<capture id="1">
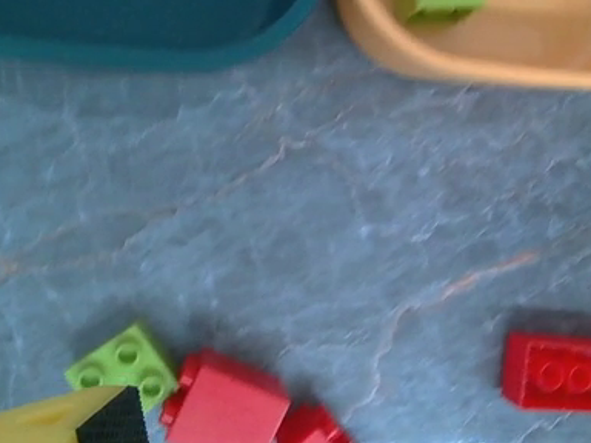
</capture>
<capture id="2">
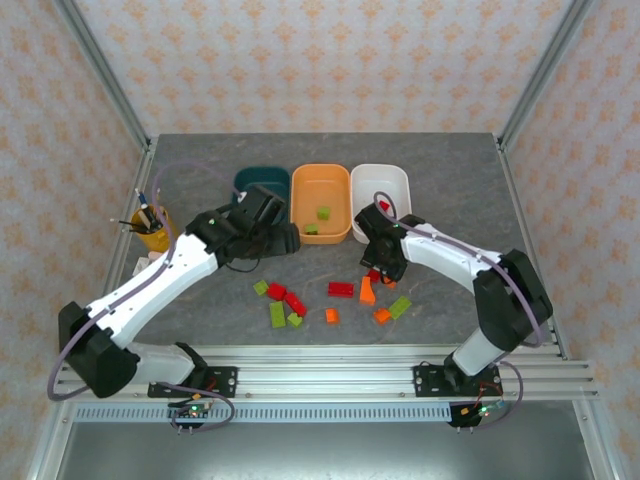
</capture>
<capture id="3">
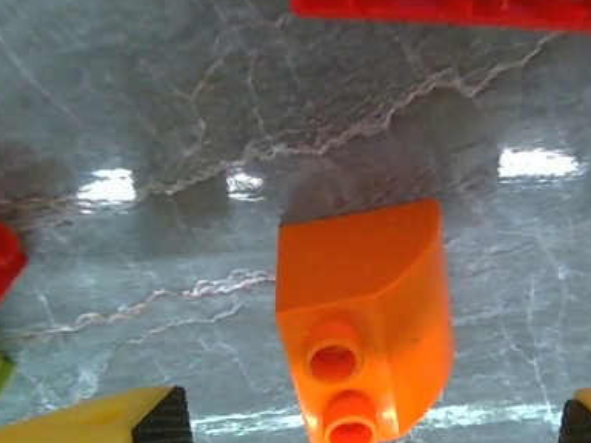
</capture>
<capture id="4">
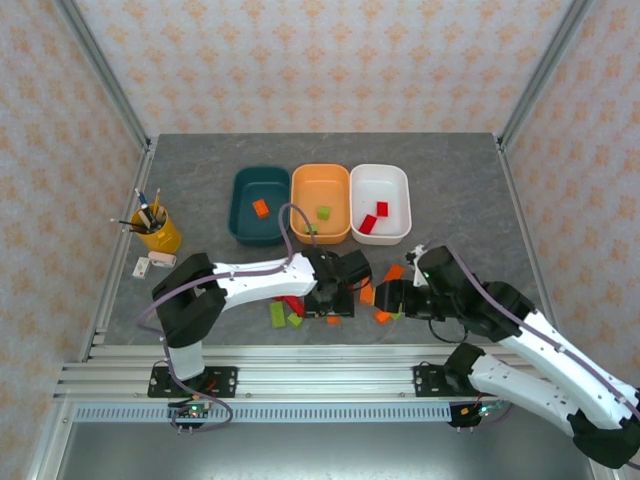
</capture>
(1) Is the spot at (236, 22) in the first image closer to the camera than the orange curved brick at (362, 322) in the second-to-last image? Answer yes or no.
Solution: No.
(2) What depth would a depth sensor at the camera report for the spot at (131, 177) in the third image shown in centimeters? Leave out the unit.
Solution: 11.5
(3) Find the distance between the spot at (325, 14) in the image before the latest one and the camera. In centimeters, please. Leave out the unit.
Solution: 7.8
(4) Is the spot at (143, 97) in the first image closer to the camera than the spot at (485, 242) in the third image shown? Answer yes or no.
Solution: No.
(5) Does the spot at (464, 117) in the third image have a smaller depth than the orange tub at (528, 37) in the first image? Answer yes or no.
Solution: Yes.
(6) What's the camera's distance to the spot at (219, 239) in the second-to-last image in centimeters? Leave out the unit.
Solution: 12.1
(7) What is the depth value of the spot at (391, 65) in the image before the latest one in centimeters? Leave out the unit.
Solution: 10.4
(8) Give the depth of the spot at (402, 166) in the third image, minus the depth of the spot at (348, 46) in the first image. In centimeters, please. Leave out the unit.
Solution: -16.1
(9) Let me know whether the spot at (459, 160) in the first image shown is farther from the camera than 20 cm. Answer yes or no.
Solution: Yes.
